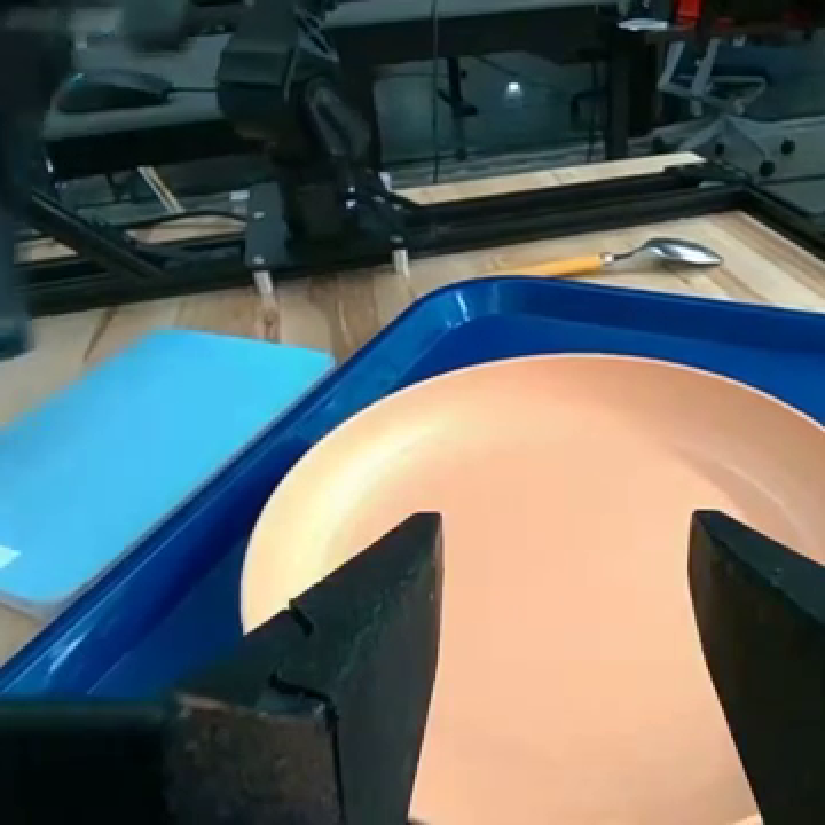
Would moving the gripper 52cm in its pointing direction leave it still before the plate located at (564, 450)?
no

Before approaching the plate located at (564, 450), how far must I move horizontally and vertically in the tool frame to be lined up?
right: 2.0cm, down: 9.2cm

